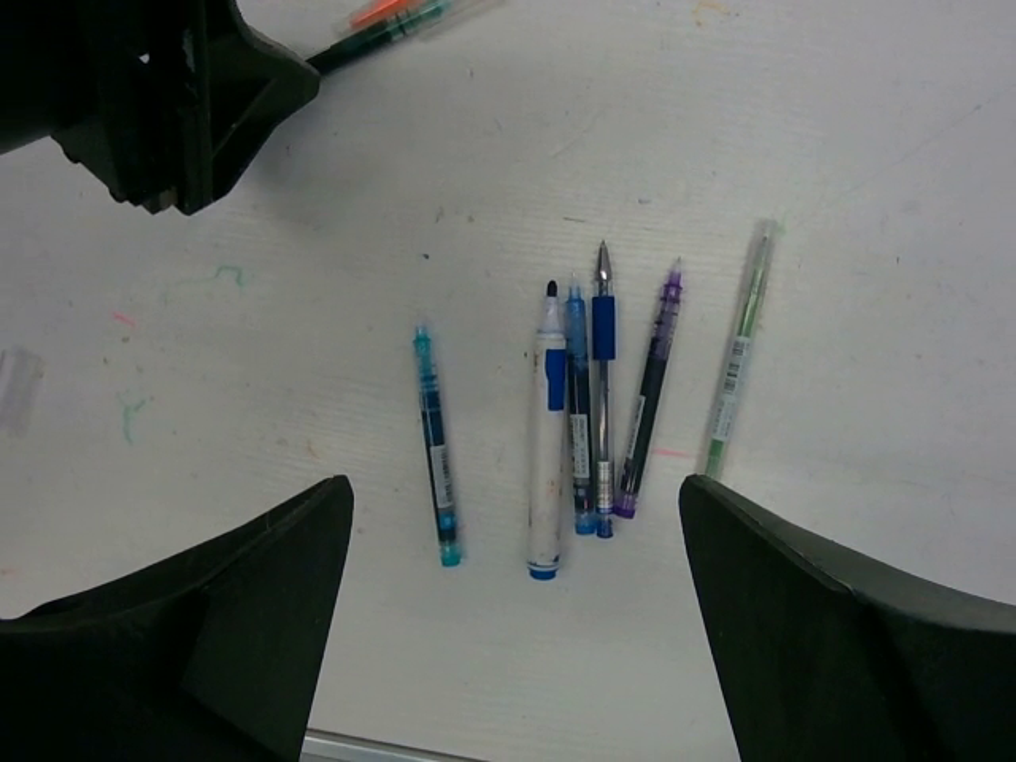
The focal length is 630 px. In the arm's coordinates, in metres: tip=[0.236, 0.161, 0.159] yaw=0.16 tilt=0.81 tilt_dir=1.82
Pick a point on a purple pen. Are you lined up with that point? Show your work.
Purple pen: pixel (651, 389)
Spot straight below the gripper: (546, 407)
Error right in the image ~ 0.048 m
Error up in the image ~ 0.007 m
Image right, in the arm's axes = (cos(yaw), sin(yaw)) = (cos(0.16), sin(0.16)) = (0.987, 0.159)
Image up, in the arm's axes = (-sin(yaw), cos(yaw)) = (-0.159, 0.987)
Move = error right * image right + error up * image up = 0.048 * (0.987, 0.159) + 0.007 * (-0.159, 0.987) = (0.046, 0.015) m
New position = tip + move = (0.236, 0.161) + (0.046, 0.015) = (0.282, 0.176) m
Length of the move = sqrt(0.046**2 + 0.015**2) = 0.048 m
Lined up (within 0.02 m)? 0.048 >= 0.02, so no
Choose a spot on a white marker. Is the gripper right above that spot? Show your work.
White marker: pixel (548, 356)
Spot straight below the gripper: (546, 407)
Error right in the image ~ 0.001 m
Error up in the image ~ 0.023 m
Image right, in the arm's axes = (cos(yaw), sin(yaw)) = (cos(0.16), sin(0.16)) = (0.987, 0.159)
Image up, in the arm's axes = (-sin(yaw), cos(yaw)) = (-0.159, 0.987)
Move = error right * image right + error up * image up = 0.001 * (0.987, 0.159) + 0.023 * (-0.159, 0.987) = (-0.003, 0.023) m
New position = tip + move = (0.236, 0.161) + (-0.003, 0.023) = (0.233, 0.184) m
Length of the move = sqrt((-0.003)**2 + 0.023**2) = 0.023 m
Lined up (within 0.02 m)? 0.023 >= 0.02, so no
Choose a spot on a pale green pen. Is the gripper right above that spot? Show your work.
Pale green pen: pixel (759, 254)
Spot straight below the gripper: (546, 407)
Error right in the image ~ 0.095 m
Error up in the image ~ 0.069 m
Image right, in the arm's axes = (cos(yaw), sin(yaw)) = (cos(0.16), sin(0.16)) = (0.987, 0.159)
Image up, in the arm's axes = (-sin(yaw), cos(yaw)) = (-0.159, 0.987)
Move = error right * image right + error up * image up = 0.095 * (0.987, 0.159) + 0.069 * (-0.159, 0.987) = (0.083, 0.083) m
New position = tip + move = (0.236, 0.161) + (0.083, 0.083) = (0.319, 0.244) m
Length of the move = sqrt(0.083**2 + 0.083**2) = 0.117 m
Lined up (within 0.02 m)? 0.117 >= 0.02, so no
